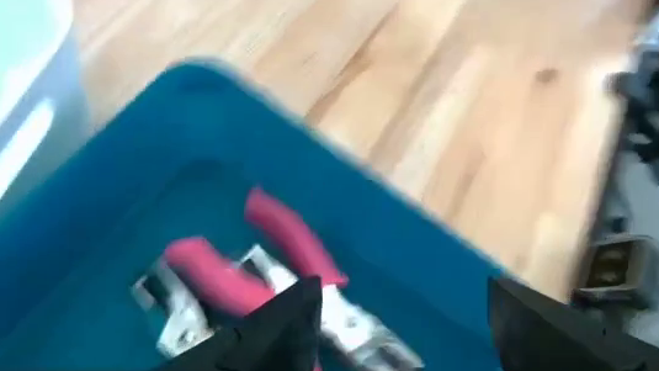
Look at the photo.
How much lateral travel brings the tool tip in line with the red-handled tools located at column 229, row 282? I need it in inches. left: 3.0
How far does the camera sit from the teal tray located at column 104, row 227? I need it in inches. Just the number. 7.8
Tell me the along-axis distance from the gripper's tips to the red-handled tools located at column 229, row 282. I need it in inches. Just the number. 3.0
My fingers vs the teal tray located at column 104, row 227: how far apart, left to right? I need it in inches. left: 5.5
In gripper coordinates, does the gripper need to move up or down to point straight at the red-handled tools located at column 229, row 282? down
